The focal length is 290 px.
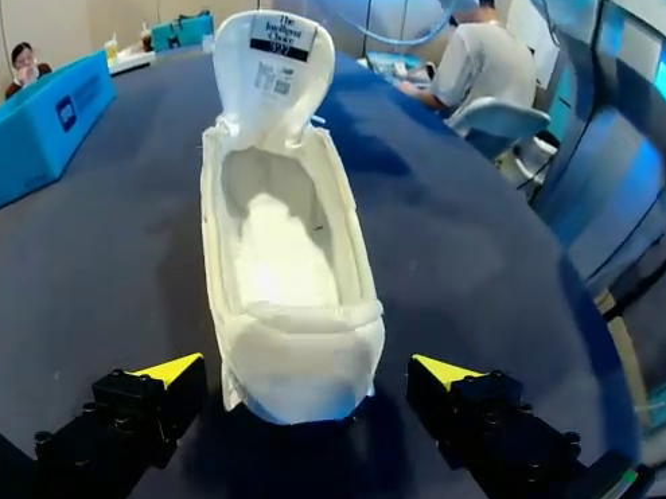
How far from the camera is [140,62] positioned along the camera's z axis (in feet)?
3.531

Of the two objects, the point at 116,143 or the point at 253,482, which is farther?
the point at 116,143

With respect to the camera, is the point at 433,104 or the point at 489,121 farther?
the point at 433,104

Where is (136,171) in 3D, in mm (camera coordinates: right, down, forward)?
(-240, -98, 281)

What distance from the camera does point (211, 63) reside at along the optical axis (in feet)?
1.960

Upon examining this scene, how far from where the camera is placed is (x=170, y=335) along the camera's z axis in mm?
171

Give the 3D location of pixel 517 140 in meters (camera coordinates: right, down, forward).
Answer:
(0.717, -0.414, 0.870)

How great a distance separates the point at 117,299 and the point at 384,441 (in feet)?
0.734

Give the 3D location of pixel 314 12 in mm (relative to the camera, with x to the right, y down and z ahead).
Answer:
(-89, -1657, 1479)

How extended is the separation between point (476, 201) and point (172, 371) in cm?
33.8

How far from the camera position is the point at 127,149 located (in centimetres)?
31.2

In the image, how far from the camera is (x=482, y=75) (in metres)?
0.674

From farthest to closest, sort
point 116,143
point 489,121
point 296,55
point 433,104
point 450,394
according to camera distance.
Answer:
point 433,104 > point 489,121 > point 116,143 > point 296,55 > point 450,394

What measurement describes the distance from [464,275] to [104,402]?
0.853ft

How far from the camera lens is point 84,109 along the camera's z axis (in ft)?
1.054

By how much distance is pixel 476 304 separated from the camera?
0.715 ft

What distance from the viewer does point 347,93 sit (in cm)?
47.8

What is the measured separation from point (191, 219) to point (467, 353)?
262mm

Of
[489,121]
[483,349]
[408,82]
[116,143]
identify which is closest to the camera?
[483,349]

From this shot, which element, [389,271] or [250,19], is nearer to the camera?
[250,19]

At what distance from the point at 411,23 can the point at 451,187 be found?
1.799 m

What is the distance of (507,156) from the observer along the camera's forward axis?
1667 millimetres

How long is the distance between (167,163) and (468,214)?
14.08 inches
